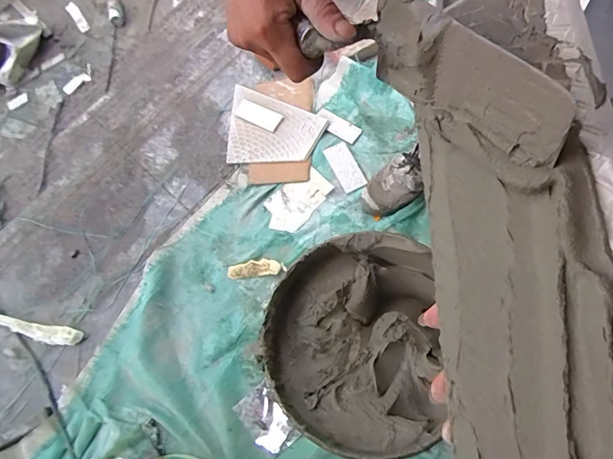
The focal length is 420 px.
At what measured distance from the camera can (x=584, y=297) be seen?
0.705 feet

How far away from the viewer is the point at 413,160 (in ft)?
3.145

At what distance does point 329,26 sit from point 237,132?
894mm

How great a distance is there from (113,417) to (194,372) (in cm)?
18.2

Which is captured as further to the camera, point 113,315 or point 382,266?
point 113,315

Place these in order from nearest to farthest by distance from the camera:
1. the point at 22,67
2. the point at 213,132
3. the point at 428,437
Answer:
the point at 428,437 < the point at 213,132 < the point at 22,67

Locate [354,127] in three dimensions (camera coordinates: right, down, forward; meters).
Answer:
(0.132, -0.279, 1.127)

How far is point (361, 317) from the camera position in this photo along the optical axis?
0.667 metres

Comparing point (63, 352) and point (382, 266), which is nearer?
point (382, 266)

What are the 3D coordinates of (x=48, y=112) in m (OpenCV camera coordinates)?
(-1.207, -0.550, 2.054)

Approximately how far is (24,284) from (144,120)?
20.74 inches

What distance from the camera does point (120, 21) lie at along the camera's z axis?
2.243 m

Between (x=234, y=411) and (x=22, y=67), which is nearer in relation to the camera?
(x=234, y=411)

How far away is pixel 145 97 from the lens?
59.18 inches

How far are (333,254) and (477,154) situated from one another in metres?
0.421

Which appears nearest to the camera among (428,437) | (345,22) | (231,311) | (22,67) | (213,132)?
(345,22)

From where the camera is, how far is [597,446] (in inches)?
7.82

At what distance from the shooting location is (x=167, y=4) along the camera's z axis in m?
2.343

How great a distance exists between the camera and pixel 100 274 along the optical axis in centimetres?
106.6

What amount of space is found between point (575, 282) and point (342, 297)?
1.517 ft

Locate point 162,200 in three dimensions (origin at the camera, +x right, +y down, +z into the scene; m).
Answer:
(-0.385, -0.078, 1.153)

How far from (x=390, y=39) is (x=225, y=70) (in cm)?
107.2

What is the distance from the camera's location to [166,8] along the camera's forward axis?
7.636 feet
